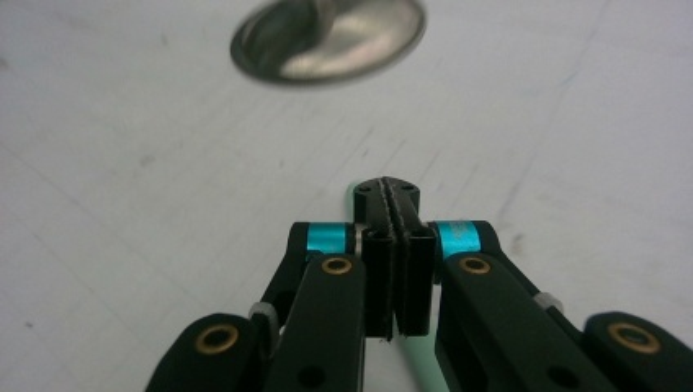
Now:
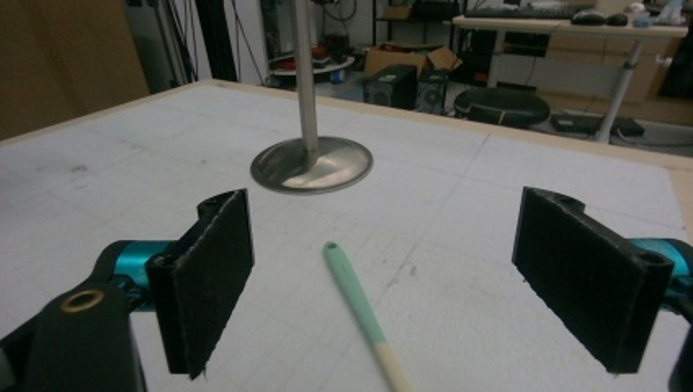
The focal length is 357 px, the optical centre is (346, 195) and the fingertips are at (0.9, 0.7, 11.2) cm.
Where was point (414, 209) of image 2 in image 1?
[507, 108]
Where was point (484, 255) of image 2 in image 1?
[662, 207]
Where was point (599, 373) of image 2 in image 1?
out of view
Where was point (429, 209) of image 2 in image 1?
[535, 107]
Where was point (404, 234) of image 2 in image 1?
[493, 161]
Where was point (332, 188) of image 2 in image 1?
[360, 74]
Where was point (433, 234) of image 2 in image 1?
[550, 160]
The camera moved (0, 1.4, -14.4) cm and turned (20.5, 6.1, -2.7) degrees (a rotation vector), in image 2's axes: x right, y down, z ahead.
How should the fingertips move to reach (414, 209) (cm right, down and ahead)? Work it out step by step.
Match in image 1: (507, 108)
Lens distortion: small
Without the rotation = (507, 108) rotated by (-20.5, -6.1, 2.7) degrees = (461, 245)
Parallax in x = 461 - 414 = 47 px
Pixels from centre = 461 - 346 = 115 px
Depth = (focal length * move right - pixels from centre * move ahead) / parallax = (357 * 0 - 115 * (-14.4)) / 47 = (0 - (-1656)) / 47 = 1656 / 47 = 35.2 cm
Right of the camera = (x - centre x) * depth / focal length = (414 - 346) * 35.2 / 357 = 6.7 cm
Down from the camera = (y - centre y) * depth / focal length = (209 - 195) * 35.2 / 357 = 1.4 cm
From the fingertips = (right, down, depth) - fingertips = (6.7, 1.4, 35.2) - (0.9, 0.7, 11.2) = (5.8, 0.7, 24.0) cm
Between the fingers? no
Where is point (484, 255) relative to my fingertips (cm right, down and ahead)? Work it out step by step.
Match in image 1: (662, 207)
Lens distortion: small
Without the rotation = (662, 207) rotated by (-20.5, -6.1, 2.7) degrees = (618, 350)
Parallax in x = 618 - 484 = 134 px
Pixels from centre = 618 - 346 = 272 px
Depth = (focal length * move right - pixels from centre * move ahead) / parallax = (357 * 0 - 272 * (-14.4)) / 134 = (0 - (-3916.8)) / 134 = 3916.8 / 134 = 29.2 cm
Right of the camera = (x - centre x) * depth / focal length = (484 - 346) * 29.2 / 357 = 11.3 cm
Down from the camera = (y - centre y) * depth / focal length = (255 - 195) * 29.2 / 357 = 4.9 cm
From the fingertips = (right, down, depth) - fingertips = (11.3, 4.9, 29.2) - (0.9, 0.7, 11.2) = (10.4, 4.2, 18.0) cm
Between the fingers? no
